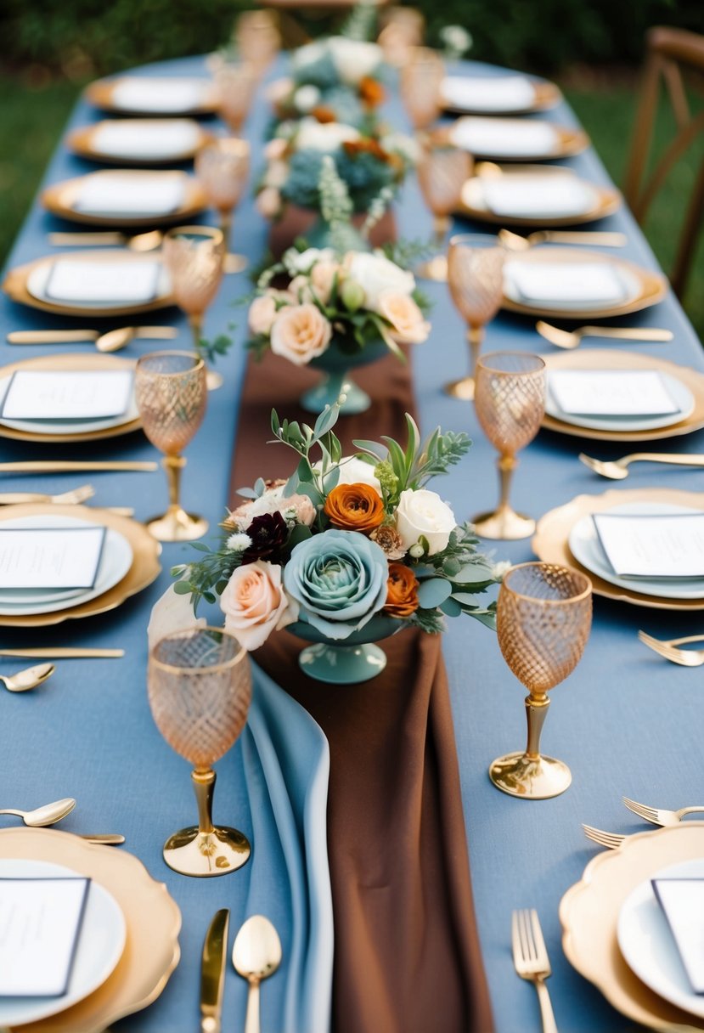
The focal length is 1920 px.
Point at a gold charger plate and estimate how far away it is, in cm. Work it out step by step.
Position in the image: (72, 191)
Opposite edges: (42, 200), (206, 200)
Span in pixels = 206 − 42 = 164 px
Real span ≈ 34.2 cm
Distance = focal length × real span ÷ span in pixels = 1920 × 34.2 ÷ 164 = 400.4 cm
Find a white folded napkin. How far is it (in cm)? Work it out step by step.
Position in the image: (104, 281)
Opposite edges: (47, 282), (157, 280)
Span in pixels = √((157 − 47)² + (282 − 280)²) = 110 px
Real span ≈ 20.4 cm
Distance = focal length × real span ÷ span in pixels = 1920 × 20.4 ÷ 110 = 356.1 cm
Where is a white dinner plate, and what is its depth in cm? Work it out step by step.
Position in the image: (628, 421)
Opposite edges: (549, 415), (694, 405)
Span in pixels = √((694 − 549)² + (415 − 405)²) = 145 px
Real span ≈ 23.4 cm
Distance = focal length × real span ÷ span in pixels = 1920 × 23.4 ÷ 145 = 309.8 cm
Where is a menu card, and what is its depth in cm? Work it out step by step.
Position in the image: (611, 392)
Opposite edges: (549, 388), (672, 397)
Span in pixels = √((672 − 549)² + (397 − 388)²) = 123 px
Real span ≈ 20.2 cm
Distance = focal length × real span ÷ span in pixels = 1920 × 20.2 ÷ 123 = 315.3 cm
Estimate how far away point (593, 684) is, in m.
2.559
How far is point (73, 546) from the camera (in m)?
2.734
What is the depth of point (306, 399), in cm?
316.7
